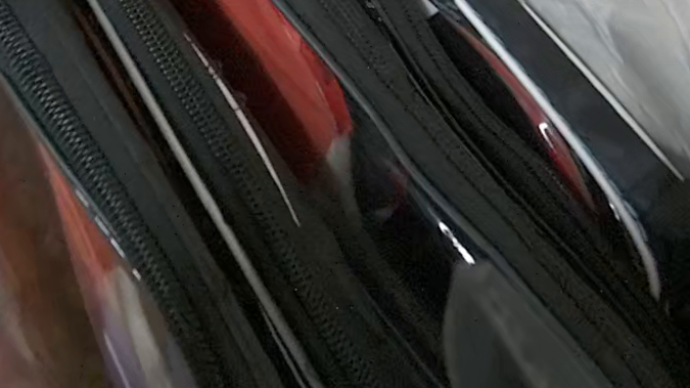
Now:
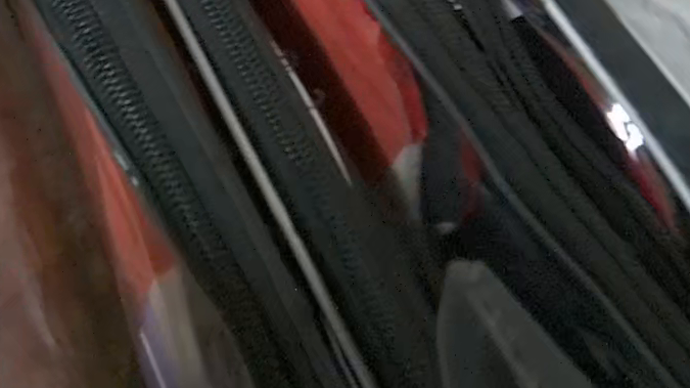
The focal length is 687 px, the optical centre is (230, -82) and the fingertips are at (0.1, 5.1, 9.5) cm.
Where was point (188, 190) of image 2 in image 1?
[126, 203]
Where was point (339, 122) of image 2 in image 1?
[269, 123]
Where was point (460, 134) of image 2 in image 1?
[376, 130]
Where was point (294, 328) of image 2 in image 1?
[231, 334]
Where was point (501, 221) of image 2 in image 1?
[422, 207]
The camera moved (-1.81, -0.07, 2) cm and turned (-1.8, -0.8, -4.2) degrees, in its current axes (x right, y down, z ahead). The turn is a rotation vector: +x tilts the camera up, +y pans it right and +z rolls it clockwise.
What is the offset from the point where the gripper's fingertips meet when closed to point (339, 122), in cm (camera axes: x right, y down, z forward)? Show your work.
Match in image 1: (269, 123)
Lens distortion: small
Without the rotation = (269, 123) rotated by (1.8, 0.8, 4.2) degrees = (264, 102)
Disparity in x = 264 − 339 = -75 px
Pixels from centre = 264 − 230 = 34 px
Depth = (focal length × move right − pixels from centre × move ahead) / disparity = (687 × (-1.81) − 34 × 2) / (-75) = (-1243.47 − 68) / (-75) = -1311.47 / (-75) = 17.5 cm
Right of the camera ≈ 2.8 cm
Down from the camera ≈ 4.9 cm
Offset = (right, down, depth) − fingertips = (2.8, 4.9, 17.5) − (0.1, 5.1, 9.5) = (2.7, -0.2, 8.0) cm
Between the fingers? no
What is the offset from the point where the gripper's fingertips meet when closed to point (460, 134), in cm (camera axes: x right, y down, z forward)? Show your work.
Match in image 1: (376, 130)
Lens distortion: small
Without the rotation = (376, 130) rotated by (1.8, 0.8, 4.2) degrees = (370, 118)
Disparity in x = 370 − 460 = -90 px
Pixels from centre = 370 − 230 = 140 px
Depth = (focal length × move right − pixels from centre × move ahead) / disparity = (687 × (-1.81) − 140 × 2) / (-90) = (-1243.47 − 280) / (-90) = -1523.47 / (-90) = 16.9 cm
Right of the camera ≈ 5.7 cm
Down from the camera ≈ 5.0 cm
Offset = (right, down, depth) − fingertips = (5.7, 5.0, 16.9) − (0.1, 5.1, 9.5) = (5.6, -0.1, 7.4) cm
Between the fingers? no
